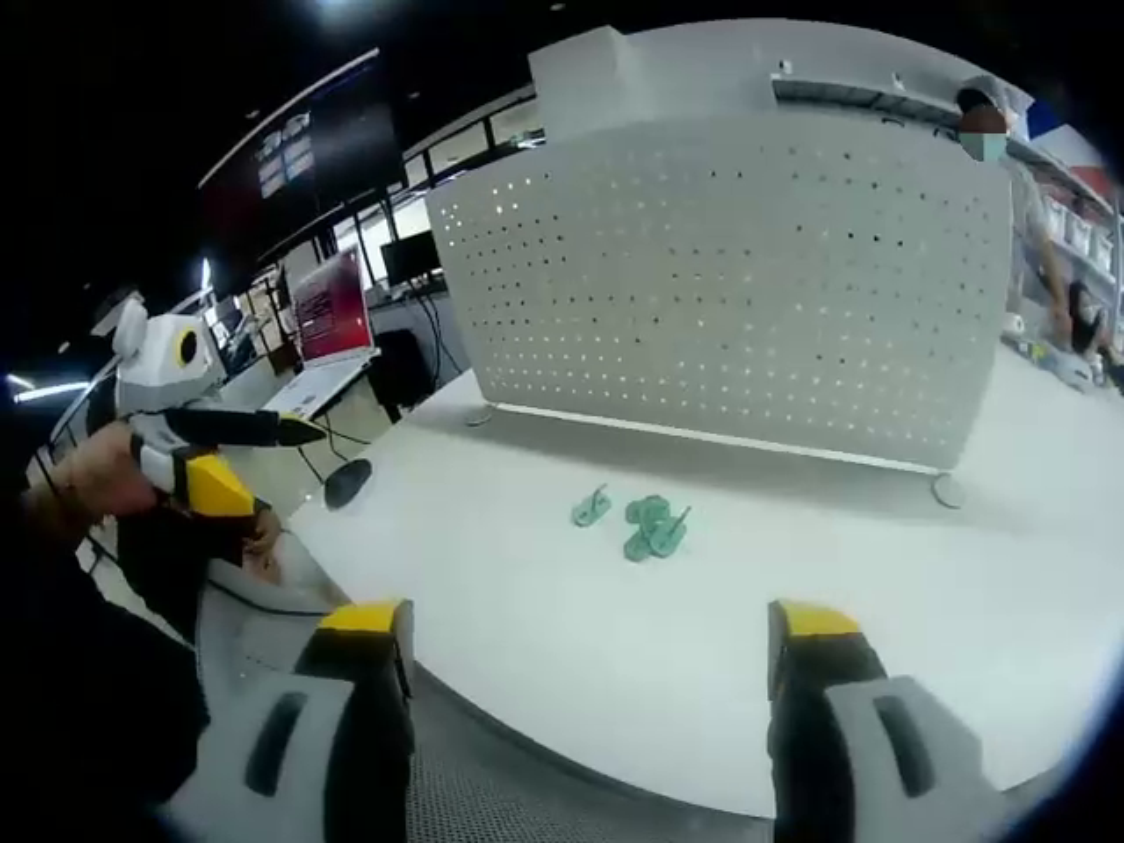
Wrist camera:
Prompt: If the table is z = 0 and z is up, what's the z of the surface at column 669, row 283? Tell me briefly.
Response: It's 197 millimeters up.

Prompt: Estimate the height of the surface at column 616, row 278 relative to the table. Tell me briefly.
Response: It's 204 millimeters up.

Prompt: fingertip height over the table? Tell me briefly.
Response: The drop is 169 millimeters.

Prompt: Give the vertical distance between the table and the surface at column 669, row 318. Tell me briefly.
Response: It's 158 millimeters up.

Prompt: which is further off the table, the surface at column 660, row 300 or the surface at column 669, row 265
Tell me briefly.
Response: The surface at column 669, row 265 is higher.

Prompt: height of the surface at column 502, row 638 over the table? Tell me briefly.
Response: Its height is 0 millimeters.

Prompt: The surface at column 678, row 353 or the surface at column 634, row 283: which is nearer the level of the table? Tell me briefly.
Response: It's the surface at column 678, row 353.

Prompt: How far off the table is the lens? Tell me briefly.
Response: The camera is at 286 millimeters.

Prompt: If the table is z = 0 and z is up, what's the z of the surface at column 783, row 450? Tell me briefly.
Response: Its height is 0 millimeters.

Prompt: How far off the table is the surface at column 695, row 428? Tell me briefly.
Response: It's 16 millimeters up.

